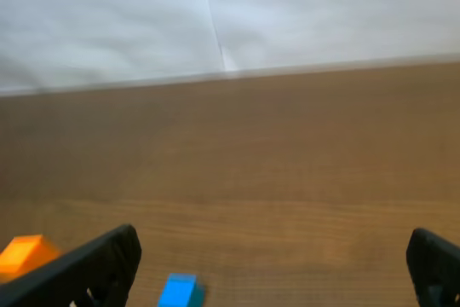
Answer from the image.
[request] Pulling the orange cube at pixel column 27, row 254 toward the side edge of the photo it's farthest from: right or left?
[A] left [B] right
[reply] [B]
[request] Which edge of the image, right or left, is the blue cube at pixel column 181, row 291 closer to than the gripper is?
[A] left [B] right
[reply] [A]
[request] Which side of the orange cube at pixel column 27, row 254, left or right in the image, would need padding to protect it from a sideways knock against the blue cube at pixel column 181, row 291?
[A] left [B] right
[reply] [B]
